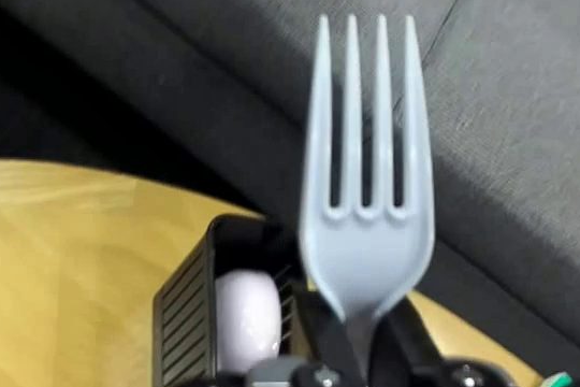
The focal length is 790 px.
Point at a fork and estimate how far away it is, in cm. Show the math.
Pixel: (367, 231)
Edge pixels: (303, 195), (432, 195)
Apparent size = 432 - 303 = 129 px
True size ~ 2.7 cm
Depth = focal length * true size / apparent size = 790 * 2.7 / 129 = 16.5 cm
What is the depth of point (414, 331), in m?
0.148
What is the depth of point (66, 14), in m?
1.088
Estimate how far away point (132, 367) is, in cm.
52.6
